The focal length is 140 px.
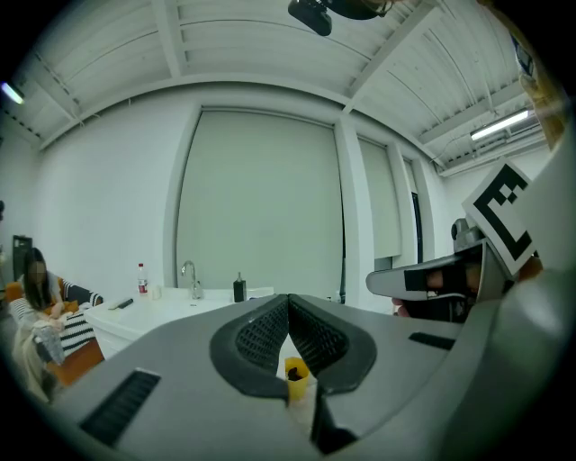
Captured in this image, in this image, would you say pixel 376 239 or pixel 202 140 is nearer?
pixel 202 140

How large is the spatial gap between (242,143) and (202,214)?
2.743 ft

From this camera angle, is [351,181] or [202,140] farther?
[351,181]

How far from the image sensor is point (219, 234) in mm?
1111

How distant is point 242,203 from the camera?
1.198m

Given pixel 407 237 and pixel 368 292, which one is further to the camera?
pixel 407 237

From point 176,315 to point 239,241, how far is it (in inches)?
29.46

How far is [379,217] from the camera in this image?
170.5 centimetres

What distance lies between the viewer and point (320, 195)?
4.850 ft

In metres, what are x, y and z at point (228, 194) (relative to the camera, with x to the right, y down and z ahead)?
(-0.545, -0.322, 1.162)

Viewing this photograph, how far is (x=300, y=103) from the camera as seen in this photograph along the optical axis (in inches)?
52.16

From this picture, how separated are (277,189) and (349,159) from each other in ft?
3.122

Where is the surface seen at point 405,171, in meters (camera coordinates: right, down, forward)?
(1.970, -0.986, 1.760)

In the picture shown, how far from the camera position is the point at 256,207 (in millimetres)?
1238

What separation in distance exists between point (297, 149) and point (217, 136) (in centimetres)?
89.2

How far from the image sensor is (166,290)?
76.6 cm

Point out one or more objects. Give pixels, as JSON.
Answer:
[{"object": "vanity", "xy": [170, 311]}]

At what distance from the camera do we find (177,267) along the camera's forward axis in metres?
0.962
